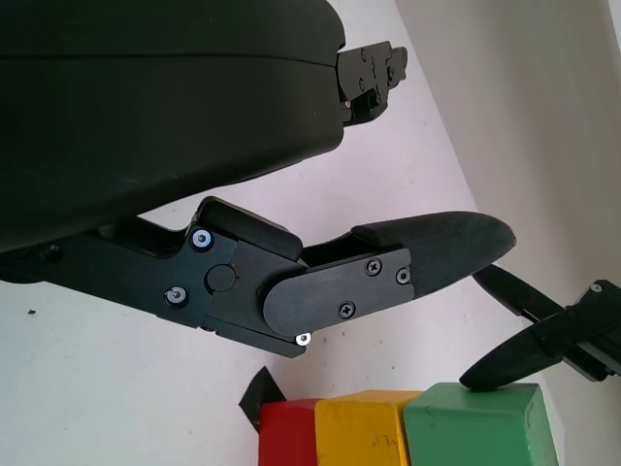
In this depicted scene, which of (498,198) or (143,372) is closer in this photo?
(143,372)

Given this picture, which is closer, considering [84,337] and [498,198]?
[84,337]

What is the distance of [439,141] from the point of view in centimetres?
51.0

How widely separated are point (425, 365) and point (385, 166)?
0.207m

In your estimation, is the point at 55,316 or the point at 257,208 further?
the point at 257,208

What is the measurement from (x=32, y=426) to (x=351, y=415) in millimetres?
130

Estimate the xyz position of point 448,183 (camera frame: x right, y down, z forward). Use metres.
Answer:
(0.188, -0.062, 0.515)

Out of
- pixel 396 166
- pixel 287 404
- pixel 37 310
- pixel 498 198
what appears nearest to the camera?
pixel 37 310

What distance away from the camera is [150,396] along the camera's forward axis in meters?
0.176

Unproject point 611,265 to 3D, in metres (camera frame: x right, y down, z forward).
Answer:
(0.461, 0.055, 0.575)

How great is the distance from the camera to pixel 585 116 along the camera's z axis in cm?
46.9

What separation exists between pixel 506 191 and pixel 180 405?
0.539 meters

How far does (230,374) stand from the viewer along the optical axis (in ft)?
0.691

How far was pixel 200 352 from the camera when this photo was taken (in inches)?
7.83

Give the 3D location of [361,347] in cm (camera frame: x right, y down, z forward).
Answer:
(4.2, 9.6, 31.1)

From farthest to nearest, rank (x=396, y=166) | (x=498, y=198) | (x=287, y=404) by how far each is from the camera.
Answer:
(x=498, y=198) > (x=396, y=166) > (x=287, y=404)

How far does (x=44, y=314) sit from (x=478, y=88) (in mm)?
528

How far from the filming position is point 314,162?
0.304 meters

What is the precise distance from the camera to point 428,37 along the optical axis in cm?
47.8

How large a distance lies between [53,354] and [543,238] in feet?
2.121

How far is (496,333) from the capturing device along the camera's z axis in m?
0.571

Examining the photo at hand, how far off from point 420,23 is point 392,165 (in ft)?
0.690

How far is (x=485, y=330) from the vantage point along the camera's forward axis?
535 millimetres
